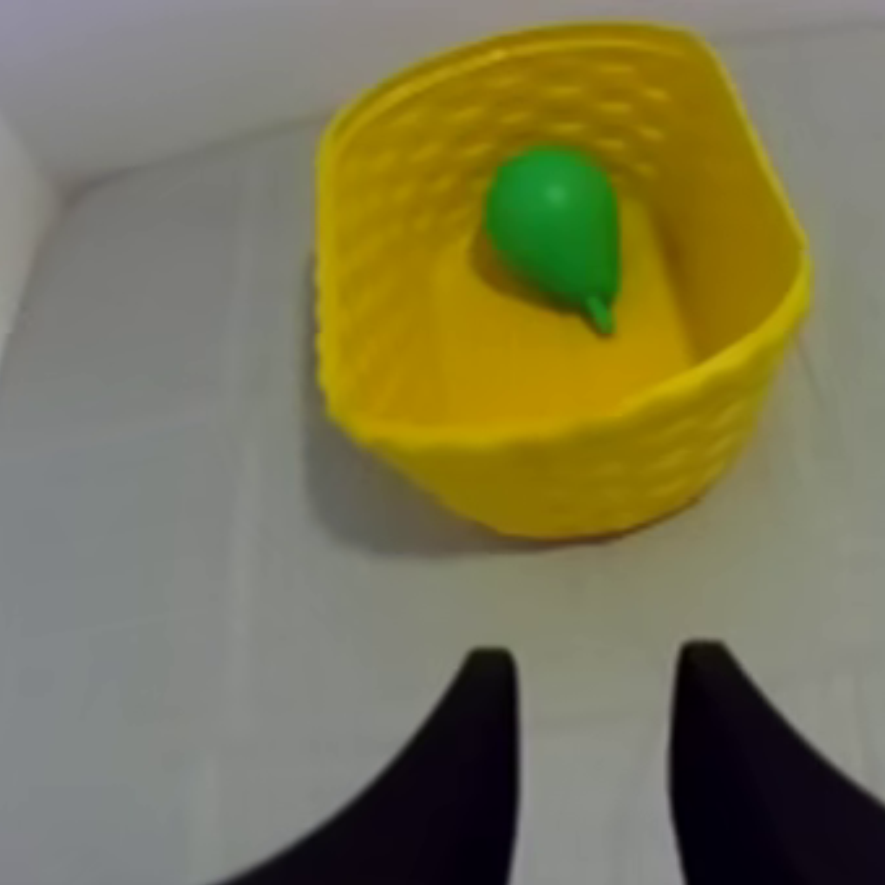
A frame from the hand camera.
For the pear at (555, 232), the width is 2.7 in.
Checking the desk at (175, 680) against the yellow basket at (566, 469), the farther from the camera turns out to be the desk.
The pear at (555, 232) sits 18.5 in from the camera.
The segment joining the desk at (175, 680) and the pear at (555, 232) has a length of 11.1 in.
